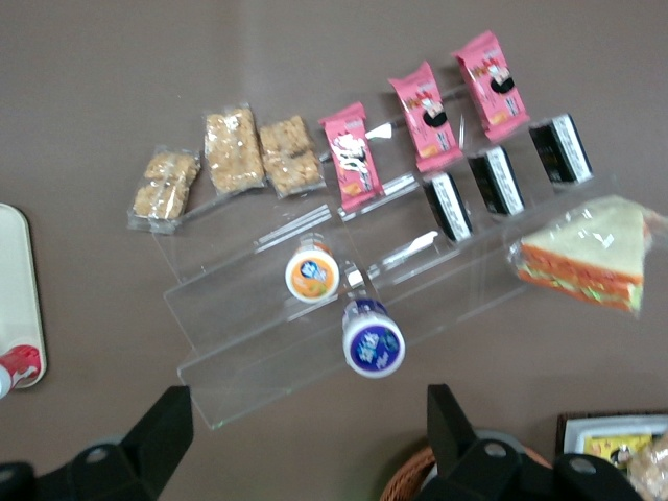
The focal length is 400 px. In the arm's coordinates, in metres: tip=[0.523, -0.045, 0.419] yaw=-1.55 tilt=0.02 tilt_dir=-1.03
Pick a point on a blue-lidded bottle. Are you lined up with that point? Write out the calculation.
Blue-lidded bottle: at (372, 339)
Where the gripper would land: (324, 274)
Offset right in the image ≈ 0.041 m
Offset up in the image ≈ -0.050 m
Image right, in the arm's axes = (cos(yaw), sin(yaw)) = (cos(-1.55), sin(-1.55)) = (0.021, -1.000)
Image up, in the arm's axes = (-sin(yaw), cos(yaw)) = (1.000, 0.021)
Move = offset right × image right + offset up × image up = 0.041 × (0.021, -1.000) + (-0.050) × (1.000, 0.021) = (-0.049, -0.042) m
Goal = tip + move = (0.523, -0.045) + (-0.049, -0.042) = (0.474, -0.087) m
Distance to move = √((-0.049)² + (-0.042)²) = 0.065 m
Lined up (within 0.02 m)? 0.065 ≥ 0.02, so no
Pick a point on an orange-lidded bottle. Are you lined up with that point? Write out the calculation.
Orange-lidded bottle: at (310, 276)
Where the gripper would land: (324, 274)
Offset right in the image ≈ -0.015 m
Offset up in the image ≈ -0.001 m
Image right, in the arm's axes = (cos(yaw), sin(yaw)) = (cos(-1.55), sin(-1.55)) = (0.021, -1.000)
Image up, in the arm's axes = (-sin(yaw), cos(yaw)) = (1.000, 0.021)
Move = offset right × image right + offset up × image up = -0.015 × (0.021, -1.000) + (-0.001) × (1.000, 0.021) = (-0.001, 0.015) m
Goal = tip + move = (0.523, -0.045) + (-0.001, 0.015) = (0.522, -0.030) m
Distance to move = √((-0.001)² + 0.015²) = 0.015 m
Lined up (within 0.02 m)? 0.015 < 0.02, so yes
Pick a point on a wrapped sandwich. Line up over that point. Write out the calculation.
Wrapped sandwich: at (586, 257)
Where the gripper would land: (324, 274)
Offset right in the image ≈ 0.237 m
Offset up in the image ≈ 0.019 m
Image right, in the arm's axes = (cos(yaw), sin(yaw)) = (cos(-1.55), sin(-1.55)) = (0.021, -1.000)
Image up, in the arm's axes = (-sin(yaw), cos(yaw)) = (1.000, 0.021)
Move = offset right × image right + offset up × image up = 0.237 × (0.021, -1.000) + 0.019 × (1.000, 0.021) = (0.024, -0.237) m
Goal = tip + move = (0.523, -0.045) + (0.024, -0.237) = (0.547, -0.282) m
Distance to move = √(0.024² + (-0.237)²) = 0.238 m
Lined up already (within 0.02 m)? 0.238 ≥ 0.02, so no
